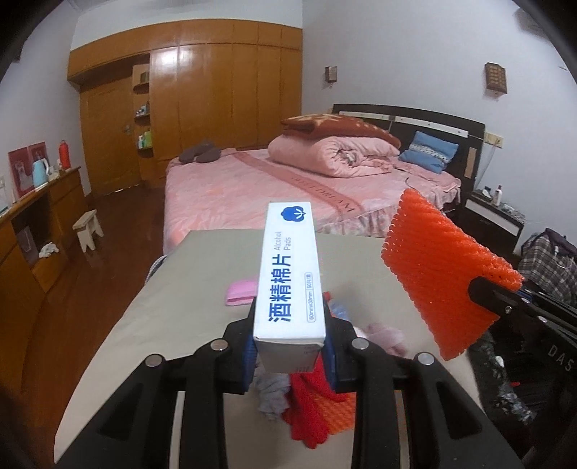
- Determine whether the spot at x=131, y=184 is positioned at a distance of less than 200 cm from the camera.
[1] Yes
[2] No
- [2] No
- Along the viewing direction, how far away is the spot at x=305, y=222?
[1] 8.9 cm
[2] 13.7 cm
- [2] 13.7 cm
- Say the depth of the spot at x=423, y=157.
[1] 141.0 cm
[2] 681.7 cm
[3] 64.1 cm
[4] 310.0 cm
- [1] 141.0 cm
